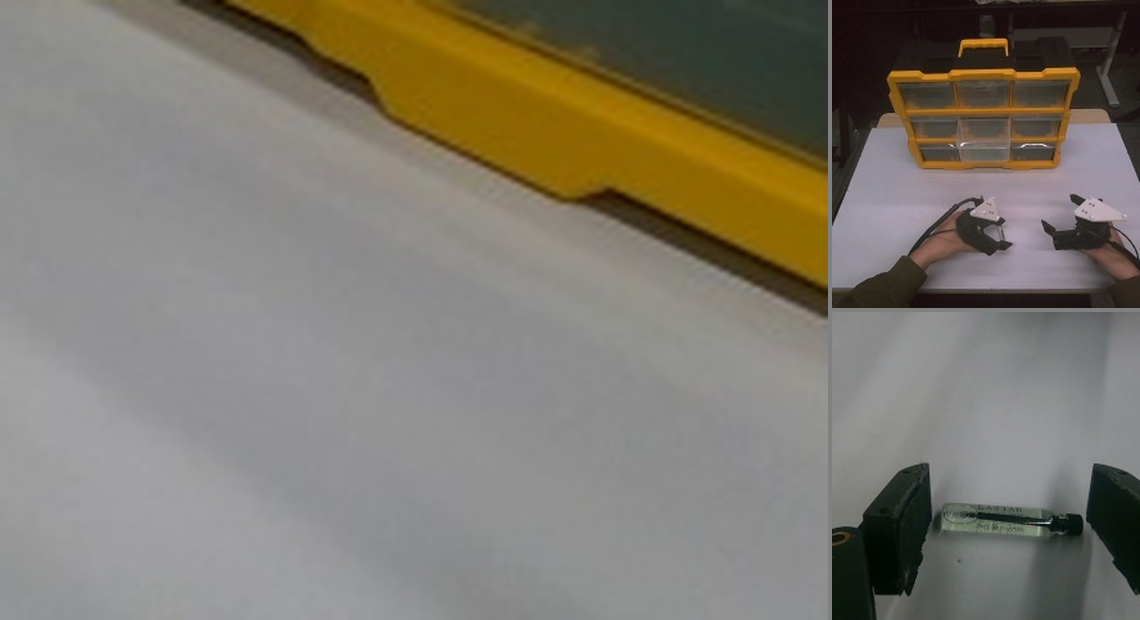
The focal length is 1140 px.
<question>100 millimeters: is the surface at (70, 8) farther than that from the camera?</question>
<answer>Yes.</answer>
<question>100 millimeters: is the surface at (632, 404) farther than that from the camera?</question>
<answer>Yes.</answer>
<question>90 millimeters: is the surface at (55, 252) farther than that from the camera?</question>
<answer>Yes.</answer>
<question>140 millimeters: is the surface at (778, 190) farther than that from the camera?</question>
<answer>Yes.</answer>
